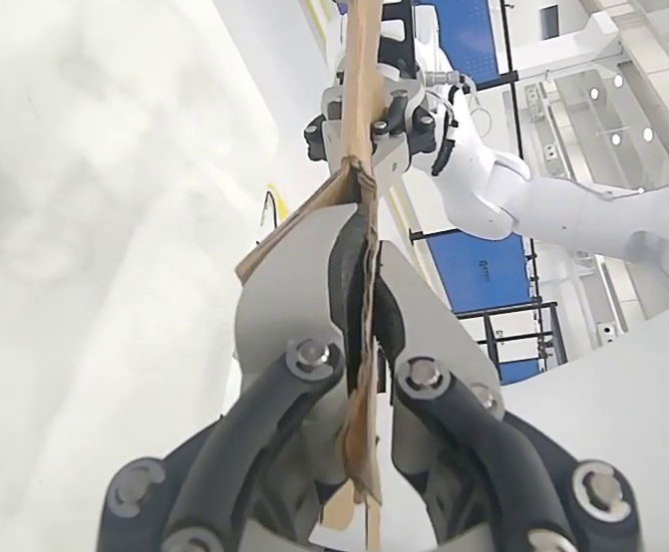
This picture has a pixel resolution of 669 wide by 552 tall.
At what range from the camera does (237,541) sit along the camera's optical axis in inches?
2.60

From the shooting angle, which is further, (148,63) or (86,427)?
(148,63)

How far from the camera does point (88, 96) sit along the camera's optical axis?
1.258 feet

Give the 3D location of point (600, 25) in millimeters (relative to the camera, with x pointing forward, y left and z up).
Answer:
(5323, -3231, 3047)

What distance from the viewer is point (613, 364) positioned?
0.445 m

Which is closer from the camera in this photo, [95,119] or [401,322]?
[401,322]

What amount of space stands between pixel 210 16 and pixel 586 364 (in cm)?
59.9

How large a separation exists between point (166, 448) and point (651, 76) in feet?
20.823

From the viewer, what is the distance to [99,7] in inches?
15.98

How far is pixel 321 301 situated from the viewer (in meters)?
0.103

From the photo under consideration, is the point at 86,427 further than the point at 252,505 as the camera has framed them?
Yes

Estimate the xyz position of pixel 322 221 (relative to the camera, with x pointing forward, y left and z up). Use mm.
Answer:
(122, 3, 14)

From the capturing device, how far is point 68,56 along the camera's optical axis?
368mm

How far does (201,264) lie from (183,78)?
8.06 inches

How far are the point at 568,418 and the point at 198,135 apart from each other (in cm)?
48.6

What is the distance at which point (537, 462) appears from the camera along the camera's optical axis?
0.072 meters

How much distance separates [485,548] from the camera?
0.207 ft

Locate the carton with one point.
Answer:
[360,113]
